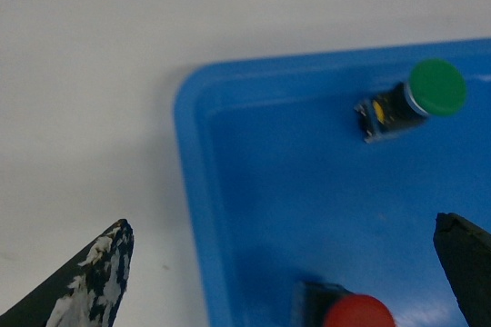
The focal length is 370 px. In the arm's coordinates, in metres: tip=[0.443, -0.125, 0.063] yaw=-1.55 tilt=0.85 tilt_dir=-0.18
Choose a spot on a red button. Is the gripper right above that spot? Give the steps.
Red button: at (359, 324)
Where the gripper would land: (224, 249)
Offset right in the image ≈ 0.056 m
Offset up in the image ≈ -0.038 m
Image right, in the arm's axes = (cos(yaw), sin(yaw)) = (cos(-1.55), sin(-1.55)) = (0.021, -1.000)
Image up, in the arm's axes = (-sin(yaw), cos(yaw)) = (1.000, 0.021)
Move = offset right * image right + offset up * image up = 0.056 * (0.021, -1.000) + (-0.038) * (1.000, 0.021) = (-0.037, -0.057) m
Target = tip + move = (0.443, -0.125) + (-0.037, -0.057) = (0.406, -0.182) m
Length of the move = sqrt((-0.037)^2 + (-0.057)^2) = 0.068 m
Lined up (within 0.02 m)? 0.068 >= 0.02, so no
